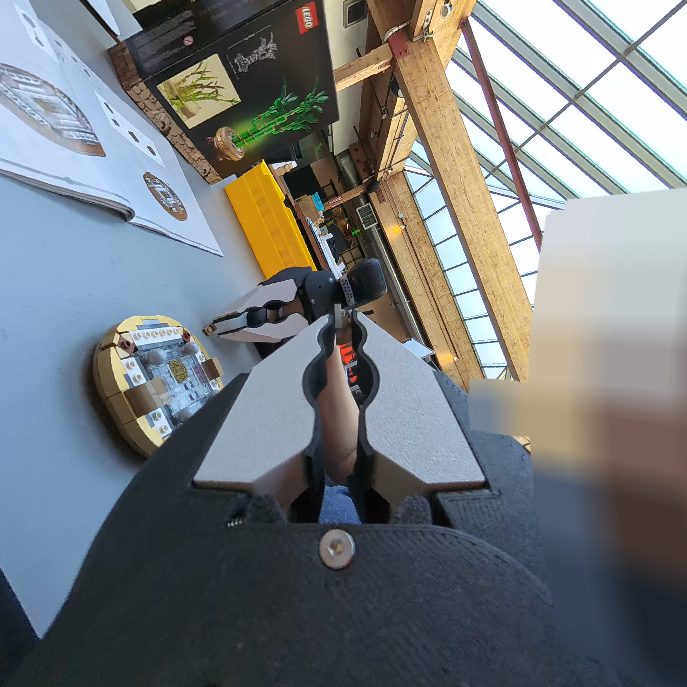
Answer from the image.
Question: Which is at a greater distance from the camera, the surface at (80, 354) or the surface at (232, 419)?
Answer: the surface at (80, 354)

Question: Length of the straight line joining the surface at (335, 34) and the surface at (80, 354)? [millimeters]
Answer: 7055mm

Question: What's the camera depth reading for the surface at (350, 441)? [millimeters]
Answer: 468mm

